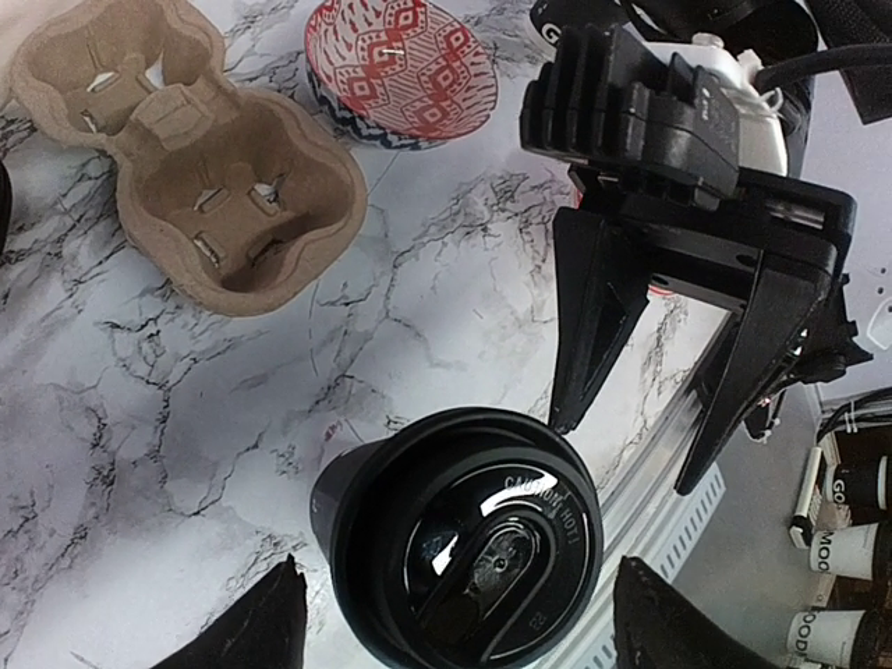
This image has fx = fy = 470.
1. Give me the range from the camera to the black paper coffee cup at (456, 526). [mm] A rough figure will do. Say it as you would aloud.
One hundred fourteen millimetres
